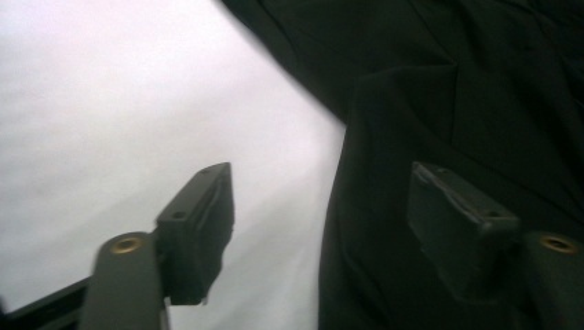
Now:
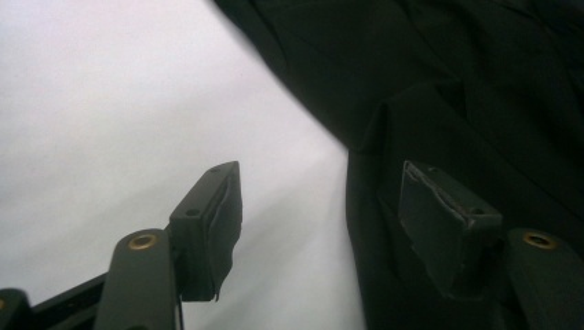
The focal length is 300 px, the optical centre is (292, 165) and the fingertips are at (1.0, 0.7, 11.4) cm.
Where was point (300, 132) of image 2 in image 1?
[305, 129]
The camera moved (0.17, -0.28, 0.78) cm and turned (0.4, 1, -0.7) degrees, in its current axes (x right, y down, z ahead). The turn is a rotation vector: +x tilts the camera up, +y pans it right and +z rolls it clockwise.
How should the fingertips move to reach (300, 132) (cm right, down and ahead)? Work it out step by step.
Match in image 1: (305, 129)
Lens distortion: small
Without the rotation = (305, 129) rotated by (-0.4, -1, 0.7) degrees = (300, 131)
Parallax in y = 131 - 132 = -1 px, too small to triangulate
Estimated depth ~ 16.4 cm
Right of the camera = (x - centre x) * depth / focal length = (300 - 292) * 16.4 / 300 = 0.4 cm
Down from the camera = (y - centre y) * depth / focal length = (132 - 165) * 16.4 / 300 = -1.8 cm
Offset = (right, down, depth) - fingertips = (0.4, -1.8, 16.4) - (1.0, 0.7, 11.4) = (-0.6, -2.5, 5.0) cm
Between the fingers? no
